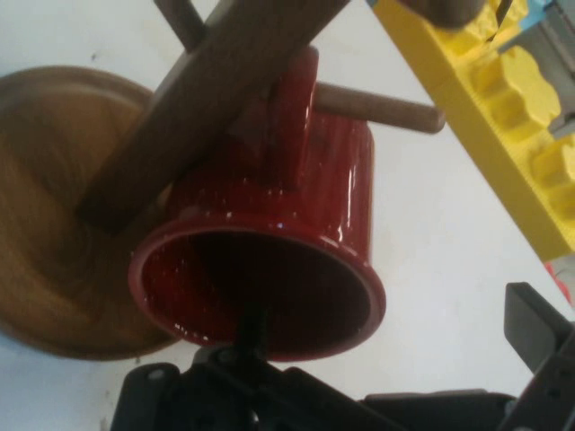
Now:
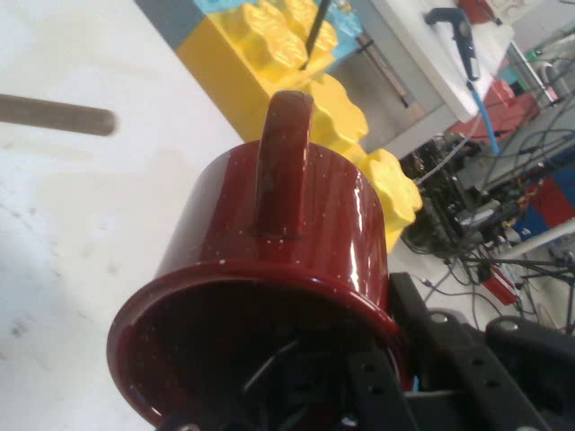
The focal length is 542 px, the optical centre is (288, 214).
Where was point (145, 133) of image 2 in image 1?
hidden
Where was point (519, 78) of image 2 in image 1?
out of view
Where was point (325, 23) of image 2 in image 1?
out of view
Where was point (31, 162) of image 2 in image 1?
hidden
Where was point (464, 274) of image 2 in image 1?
out of view
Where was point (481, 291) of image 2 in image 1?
out of view
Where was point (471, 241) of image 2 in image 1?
out of view
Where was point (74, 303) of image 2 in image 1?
hidden
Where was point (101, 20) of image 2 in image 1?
out of view
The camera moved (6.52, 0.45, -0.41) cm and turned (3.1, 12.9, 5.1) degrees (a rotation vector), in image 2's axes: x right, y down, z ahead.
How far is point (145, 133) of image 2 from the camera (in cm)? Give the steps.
In image 1: hidden, so can't triangulate
Depth ~ 44.6 cm
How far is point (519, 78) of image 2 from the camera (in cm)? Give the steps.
In image 1: out of view, so can't triangulate
Depth ~ 243.9 cm
